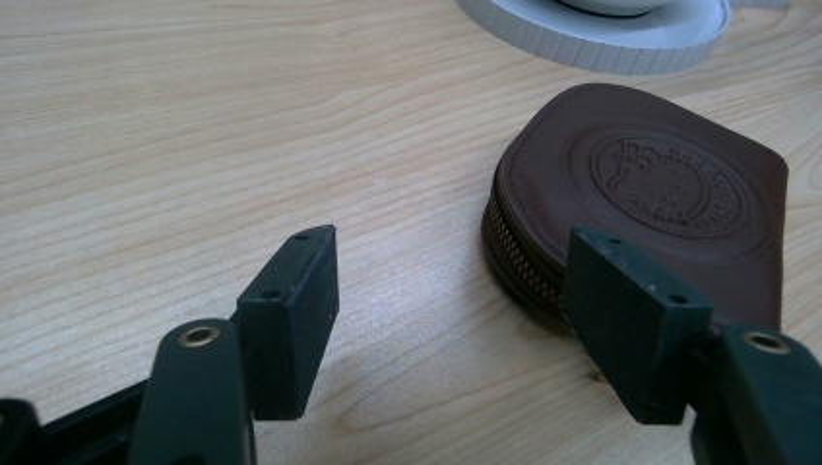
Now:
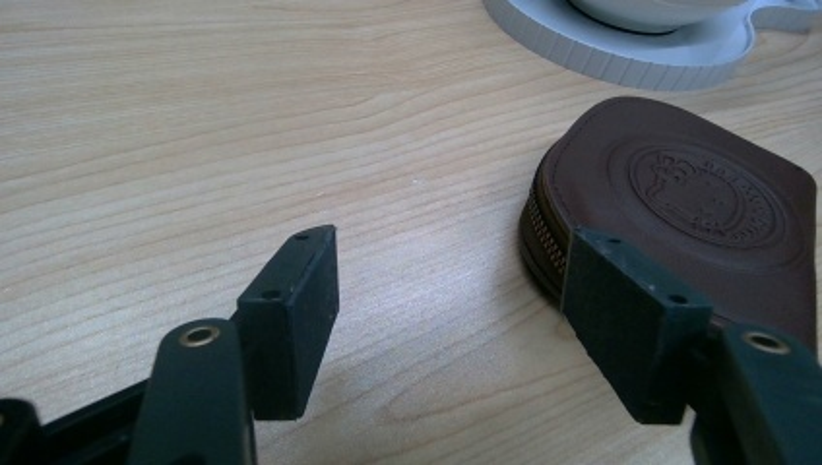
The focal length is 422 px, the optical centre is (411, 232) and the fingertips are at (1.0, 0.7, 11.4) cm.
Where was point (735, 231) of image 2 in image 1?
[699, 220]
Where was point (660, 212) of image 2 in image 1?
[621, 203]
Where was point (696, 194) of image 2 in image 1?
[660, 183]
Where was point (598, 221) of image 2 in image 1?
[556, 216]
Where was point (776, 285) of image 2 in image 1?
[740, 275]
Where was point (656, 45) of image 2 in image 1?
[629, 28]
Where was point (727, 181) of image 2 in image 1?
[694, 167]
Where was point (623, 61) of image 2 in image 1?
[594, 45]
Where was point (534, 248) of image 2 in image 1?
[495, 246]
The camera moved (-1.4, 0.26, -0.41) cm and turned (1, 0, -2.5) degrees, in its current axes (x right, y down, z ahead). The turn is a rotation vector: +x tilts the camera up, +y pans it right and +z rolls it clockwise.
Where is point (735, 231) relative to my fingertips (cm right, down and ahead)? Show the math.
Same point in image 1: (699, 220)
Lens distortion: small
Corrected for the turn = (699, 220) rotated by (-1, 0, 2.5) degrees = (699, 240)
Parallax in x = 699 − 735 = -36 px
Pixels from centre = 699 − 411 = 288 px
Depth = (focal length × move right − pixels from centre × move ahead) ÷ parallax = (422 × (-1.4) − 288 × (-0.41)) ÷ (-36) = (-590.8 − (-118.08)) ÷ (-36) = -472.72 ÷ (-36) = 13.1 cm
Right of the camera = (x − centre x) × depth ÷ focal length = (735 − 411) × 13.1 ÷ 422 = 10.1 cm
Down from the camera = (y − centre y) × depth ÷ focal length = (231 − 232) × 13.1 ÷ 422 = 0.0 cm
From the fingertips = (right, down, depth) − fingertips = (10.1, 0.0, 13.1) − (1.0, 0.7, 11.4) = (9.1, -0.7, 1.7) cm
If I closed now, would that point be between the fingertips? no
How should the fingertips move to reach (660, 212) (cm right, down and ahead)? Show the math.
Same point in image 1: (621, 203)
Lens distortion: small
Corrected for the turn = (621, 203) rotated by (-1, 0, 2.5) degrees = (622, 220)
Parallax in x = 622 − 660 = -38 px
Pixels from centre = 622 − 411 = 211 px
Depth = (focal length × move right − pixels from centre × move ahead) ÷ parallax = (422 × (-1.4) − 211 × (-0.41)) ÷ (-38) = (-590.8 − (-86.51)) ÷ (-38) = -504.29 ÷ (-38) = 13.3 cm
Right of the camera = (x − centre x) × depth ÷ focal length = (660 − 411) × 13.3 ÷ 422 = 7.8 cm
Down from the camera = (y − centre y) × depth ÷ focal length = (212 − 232) × 13.3 ÷ 422 = -0.6 cm
From the fingertips = (right, down, depth) − fingertips = (7.8, -0.6, 13.3) − (1.0, 0.7, 11.4) = (6.8, -1.3, 1.9) cm
If I closed now, would that point be between the fingertips? no
